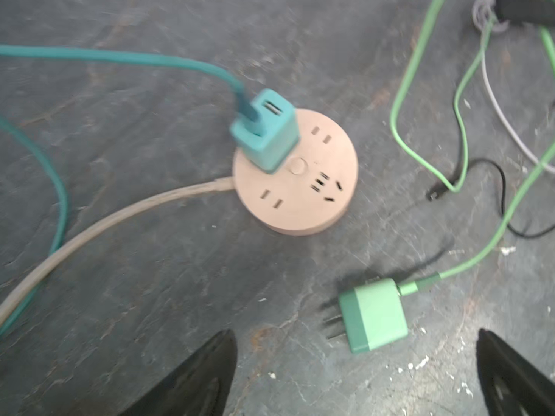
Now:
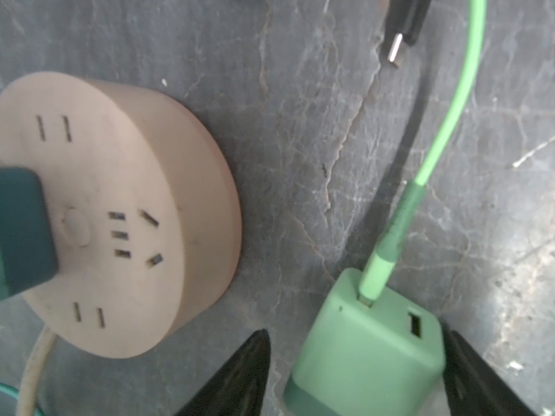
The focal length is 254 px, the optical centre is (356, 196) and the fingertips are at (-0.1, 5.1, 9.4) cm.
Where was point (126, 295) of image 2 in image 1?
[302, 203]
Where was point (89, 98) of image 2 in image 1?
[345, 139]
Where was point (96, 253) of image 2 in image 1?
[300, 180]
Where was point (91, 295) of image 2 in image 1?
[281, 192]
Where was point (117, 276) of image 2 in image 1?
[304, 193]
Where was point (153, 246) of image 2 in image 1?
[333, 195]
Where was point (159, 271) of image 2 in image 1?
[329, 204]
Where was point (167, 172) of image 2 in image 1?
[356, 178]
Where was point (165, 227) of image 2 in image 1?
[344, 193]
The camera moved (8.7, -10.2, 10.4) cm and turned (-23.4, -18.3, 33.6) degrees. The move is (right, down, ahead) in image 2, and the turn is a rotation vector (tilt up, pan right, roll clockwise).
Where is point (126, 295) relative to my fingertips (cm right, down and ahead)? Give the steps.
Match in image 1: (302, 203)
Lens distortion: small
With the camera's turn undone = (302, 203) rotated by (23.4, 18.3, -33.6) degrees = (362, 107)
Parallax in x = 362 − 126 = 236 px
Pixels from centre = 362 − 356 = 6 px
Depth = (focal length × move right − pixels from centre × move ahead) ÷ parallax = (254 × 8.7 − 6 × 10.4) ÷ 236 = (2209.8 − 62.4) ÷ 236 = 2147.4 ÷ 236 = 9.1 cm
Right of the camera ≈ -8.3 cm
Down from the camera ≈ 3.3 cm
Offset = (right, down, depth) − fingertips = (-8.3, 3.3, 9.1) − (-0.1, 5.1, 9.4) = (-8.2, -1.8, -0.3) cm
If I closed now, would that point be between the fingertips? no
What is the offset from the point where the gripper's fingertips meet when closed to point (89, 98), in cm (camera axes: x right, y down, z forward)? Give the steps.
Match in image 1: (345, 139)
Lens distortion: small
With the camera's turn undone = (345, 139) rotated by (23.4, 18.3, -33.6) degrees = (358, 10)
Parallax in x = 358 − 89 = 269 px
Pixels from centre = 358 − 356 = 2 px
Depth = (focal length × move right − pixels from centre × move ahead) ÷ parallax = (254 × 8.7 − 2 × 10.4) ÷ 269 = (2209.8 − 20.8) ÷ 269 = 2189 ÷ 269 = 8.1 cm
Right of the camera ≈ -8.6 cm
Down from the camera ≈ -2.9 cm
Offset = (right, down, depth) − fingertips = (-8.6, -2.9, 8.1) − (-0.1, 5.1, 9.4) = (-8.5, -8.0, -1.3) cm
If I closed now, would that point be between the fingertips? no
